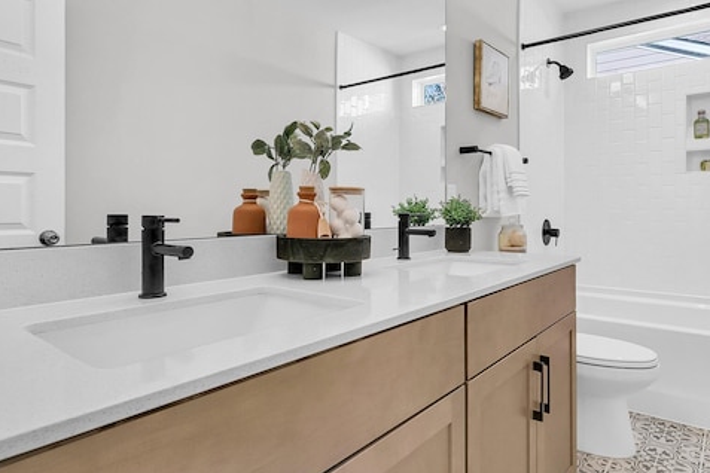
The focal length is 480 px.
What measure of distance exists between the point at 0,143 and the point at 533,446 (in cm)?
141

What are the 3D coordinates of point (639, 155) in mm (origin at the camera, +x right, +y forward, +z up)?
(1987, 3250, 566)

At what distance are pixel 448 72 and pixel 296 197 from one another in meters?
1.12

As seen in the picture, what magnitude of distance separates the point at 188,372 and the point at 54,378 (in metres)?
0.13

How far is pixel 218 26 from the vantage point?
1.22 metres

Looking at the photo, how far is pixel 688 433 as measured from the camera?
7.20 ft

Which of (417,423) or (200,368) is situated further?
(417,423)

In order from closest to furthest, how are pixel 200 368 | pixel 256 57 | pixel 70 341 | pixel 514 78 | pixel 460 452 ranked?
1. pixel 200 368
2. pixel 70 341
3. pixel 460 452
4. pixel 256 57
5. pixel 514 78

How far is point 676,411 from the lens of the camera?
2305mm

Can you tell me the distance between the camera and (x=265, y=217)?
4.37ft

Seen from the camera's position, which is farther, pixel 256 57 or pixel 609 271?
pixel 609 271

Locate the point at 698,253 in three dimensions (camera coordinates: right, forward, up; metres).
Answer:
(2.26, 3.03, -0.11)

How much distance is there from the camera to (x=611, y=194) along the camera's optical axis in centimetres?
340

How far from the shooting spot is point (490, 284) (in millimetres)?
1113

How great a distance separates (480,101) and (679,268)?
1963 mm

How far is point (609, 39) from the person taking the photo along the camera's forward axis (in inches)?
132

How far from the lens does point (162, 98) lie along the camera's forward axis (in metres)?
1.11

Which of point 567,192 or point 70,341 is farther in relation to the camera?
point 567,192

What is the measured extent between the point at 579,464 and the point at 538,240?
1.48m

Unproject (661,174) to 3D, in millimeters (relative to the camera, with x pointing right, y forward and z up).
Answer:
(2086, 3155, 420)

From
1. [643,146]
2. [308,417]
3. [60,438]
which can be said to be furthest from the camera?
[643,146]

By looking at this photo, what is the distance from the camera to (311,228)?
48.0 inches

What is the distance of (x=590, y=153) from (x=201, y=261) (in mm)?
3215
